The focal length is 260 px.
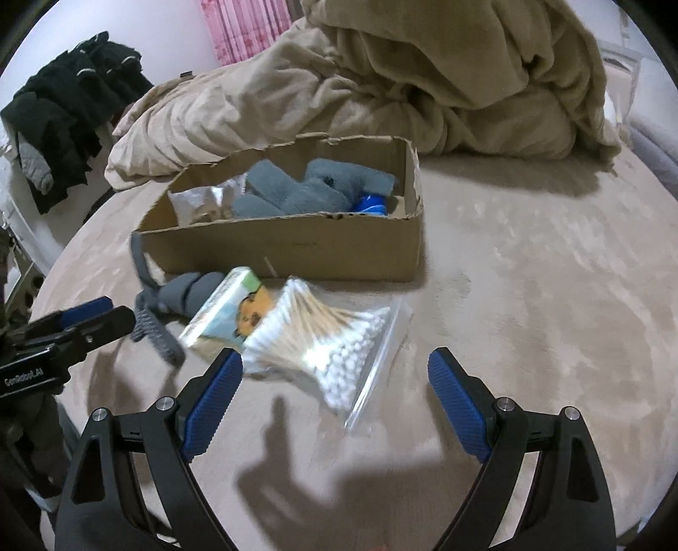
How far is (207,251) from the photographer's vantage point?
195 mm

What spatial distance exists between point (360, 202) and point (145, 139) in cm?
57.3

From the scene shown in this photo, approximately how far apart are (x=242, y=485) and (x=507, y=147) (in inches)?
19.26

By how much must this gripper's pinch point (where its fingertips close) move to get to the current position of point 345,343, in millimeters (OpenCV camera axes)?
(5, -1, 12)

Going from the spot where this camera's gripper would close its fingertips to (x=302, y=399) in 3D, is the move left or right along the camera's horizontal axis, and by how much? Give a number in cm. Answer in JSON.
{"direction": "left", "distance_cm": 2.1}

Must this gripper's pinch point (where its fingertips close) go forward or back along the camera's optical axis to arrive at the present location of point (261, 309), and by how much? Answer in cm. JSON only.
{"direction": "forward", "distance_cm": 4.0}

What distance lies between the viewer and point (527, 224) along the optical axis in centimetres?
21.1

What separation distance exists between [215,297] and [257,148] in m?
0.175

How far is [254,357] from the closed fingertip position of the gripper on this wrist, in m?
0.057

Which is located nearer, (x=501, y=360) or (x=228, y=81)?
(x=501, y=360)

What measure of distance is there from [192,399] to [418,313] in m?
0.147

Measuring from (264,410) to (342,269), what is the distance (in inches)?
4.42

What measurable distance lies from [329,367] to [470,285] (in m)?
0.121

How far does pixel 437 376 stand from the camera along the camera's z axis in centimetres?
10.2

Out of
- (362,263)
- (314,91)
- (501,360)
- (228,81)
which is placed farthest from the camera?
(228,81)

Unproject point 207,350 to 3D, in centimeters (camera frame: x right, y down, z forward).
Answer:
(-7.8, 4.4, 14.1)

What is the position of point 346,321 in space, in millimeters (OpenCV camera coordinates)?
(7, 25, 151)

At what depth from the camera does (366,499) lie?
0.338 ft

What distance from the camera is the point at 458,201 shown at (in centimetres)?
24.7

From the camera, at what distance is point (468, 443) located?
6.6cm

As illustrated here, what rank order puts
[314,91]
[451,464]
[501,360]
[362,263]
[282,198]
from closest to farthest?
[451,464], [501,360], [362,263], [282,198], [314,91]

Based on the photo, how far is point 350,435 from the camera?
0.130 meters

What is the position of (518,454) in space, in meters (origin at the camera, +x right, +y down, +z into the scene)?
(0.049, 0.047, 0.045)

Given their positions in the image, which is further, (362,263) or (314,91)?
(314,91)

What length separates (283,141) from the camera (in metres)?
0.340

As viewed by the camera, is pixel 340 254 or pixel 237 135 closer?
pixel 340 254

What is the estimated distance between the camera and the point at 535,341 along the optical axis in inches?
5.38
